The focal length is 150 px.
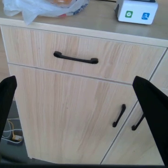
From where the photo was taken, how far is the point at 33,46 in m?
0.457

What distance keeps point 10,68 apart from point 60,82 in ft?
0.604

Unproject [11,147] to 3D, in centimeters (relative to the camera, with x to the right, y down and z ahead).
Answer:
(-54.3, 48.2, 111.1)

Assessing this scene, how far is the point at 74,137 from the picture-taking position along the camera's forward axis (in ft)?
2.531

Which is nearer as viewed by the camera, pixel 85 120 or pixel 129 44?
pixel 129 44

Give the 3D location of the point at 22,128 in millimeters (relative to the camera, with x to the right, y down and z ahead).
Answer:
(-318, 230, 774)

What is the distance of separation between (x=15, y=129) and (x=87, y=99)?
35.45 inches

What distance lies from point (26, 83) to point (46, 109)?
0.146 meters

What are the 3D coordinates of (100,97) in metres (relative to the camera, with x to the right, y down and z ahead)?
(0.059, 0.049, 0.566)

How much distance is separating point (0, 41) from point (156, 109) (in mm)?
1131

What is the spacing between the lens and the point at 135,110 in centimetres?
59.0

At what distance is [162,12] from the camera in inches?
24.05

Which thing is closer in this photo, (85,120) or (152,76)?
(152,76)

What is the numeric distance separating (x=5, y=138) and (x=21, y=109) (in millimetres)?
652

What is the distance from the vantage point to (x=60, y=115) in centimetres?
66.4

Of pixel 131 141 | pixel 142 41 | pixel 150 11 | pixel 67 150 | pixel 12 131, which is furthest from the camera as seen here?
pixel 12 131

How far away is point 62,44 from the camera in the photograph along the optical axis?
44.5cm

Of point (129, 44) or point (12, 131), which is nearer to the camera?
point (129, 44)

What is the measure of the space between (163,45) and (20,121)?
2.153 ft

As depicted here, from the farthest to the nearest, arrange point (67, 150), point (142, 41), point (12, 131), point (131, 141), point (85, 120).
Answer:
point (12, 131) > point (67, 150) > point (131, 141) > point (85, 120) > point (142, 41)

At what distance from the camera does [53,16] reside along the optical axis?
1.379ft

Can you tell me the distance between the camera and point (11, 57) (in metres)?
0.489

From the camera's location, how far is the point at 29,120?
72.4 centimetres
